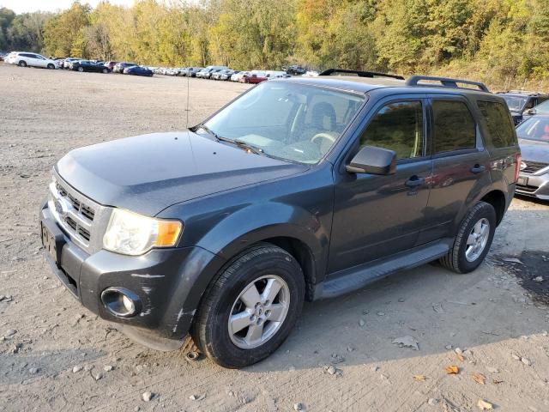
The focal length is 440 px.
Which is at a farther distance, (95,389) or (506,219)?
(506,219)

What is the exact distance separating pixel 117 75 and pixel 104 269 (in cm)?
4972

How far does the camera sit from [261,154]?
338 cm

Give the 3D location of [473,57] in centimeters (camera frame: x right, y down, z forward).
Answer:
(2387, -1771, 5316)

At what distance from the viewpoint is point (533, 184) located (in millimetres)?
7773

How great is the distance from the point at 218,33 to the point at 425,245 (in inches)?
2951

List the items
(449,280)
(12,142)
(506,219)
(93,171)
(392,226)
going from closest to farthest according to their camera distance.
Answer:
(93,171) < (392,226) < (449,280) < (506,219) < (12,142)

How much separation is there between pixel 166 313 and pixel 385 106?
2.31m

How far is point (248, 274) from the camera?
9.12 ft

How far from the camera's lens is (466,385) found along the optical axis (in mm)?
3090

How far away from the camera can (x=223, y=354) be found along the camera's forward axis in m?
2.87

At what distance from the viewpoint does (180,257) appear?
252 cm

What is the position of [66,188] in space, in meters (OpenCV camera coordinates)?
(-1.41, -0.12, 3.00)

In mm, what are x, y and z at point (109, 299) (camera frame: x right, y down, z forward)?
(-964, 544, 2594)

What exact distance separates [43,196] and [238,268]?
4.26m

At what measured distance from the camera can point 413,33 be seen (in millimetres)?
57469

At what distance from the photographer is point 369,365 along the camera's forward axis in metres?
3.20

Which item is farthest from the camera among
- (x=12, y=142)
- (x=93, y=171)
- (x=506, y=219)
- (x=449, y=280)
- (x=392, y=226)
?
(x=12, y=142)

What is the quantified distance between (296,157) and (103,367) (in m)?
1.96

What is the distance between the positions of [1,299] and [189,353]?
63.8 inches

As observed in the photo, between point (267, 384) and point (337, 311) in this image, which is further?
point (337, 311)

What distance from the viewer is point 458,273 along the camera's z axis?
4848mm

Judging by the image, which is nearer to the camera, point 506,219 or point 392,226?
point 392,226
